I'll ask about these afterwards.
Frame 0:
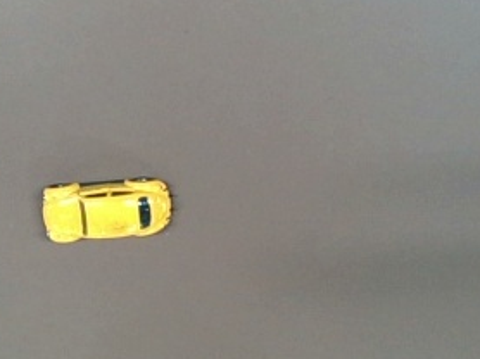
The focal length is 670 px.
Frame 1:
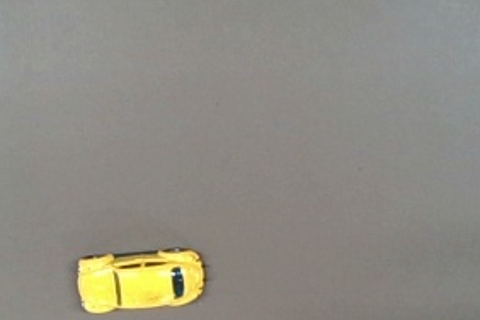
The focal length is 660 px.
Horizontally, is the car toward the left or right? left
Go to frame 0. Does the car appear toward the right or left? left
